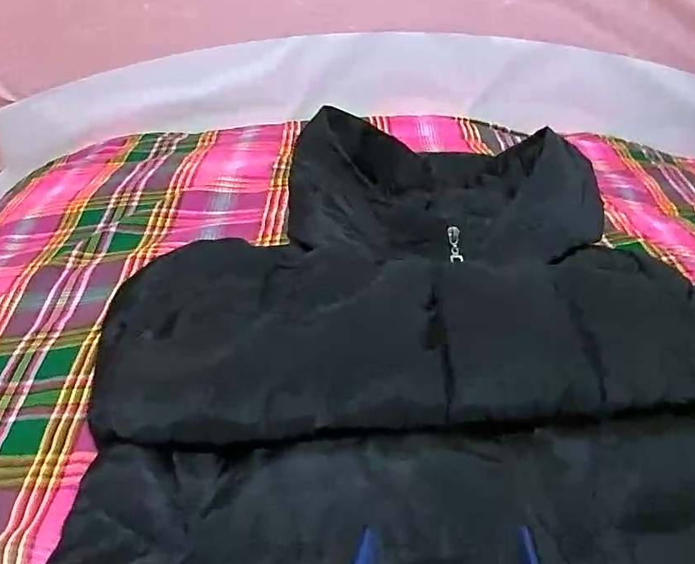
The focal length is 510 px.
Which one is more distant from the lens: the point at (573, 356) or the point at (407, 223)?
A) the point at (573, 356)
B) the point at (407, 223)
B
Which one is more distant from the lens: the point at (198, 536) or the point at (153, 407)?
A) the point at (153, 407)
B) the point at (198, 536)
A
Which one is more distant from the lens: the point at (338, 112) or the point at (312, 471)?
A) the point at (338, 112)
B) the point at (312, 471)
A
Q: distance between the point at (312, 471) and the point at (573, 356)?
A) 16.0 cm
B) 28.8 cm
A
Please report the distance between the lens and the point at (223, 144).
A) 18.0 cm
B) 46.8 cm
C) 29.0 cm
D) 75.5 cm
D
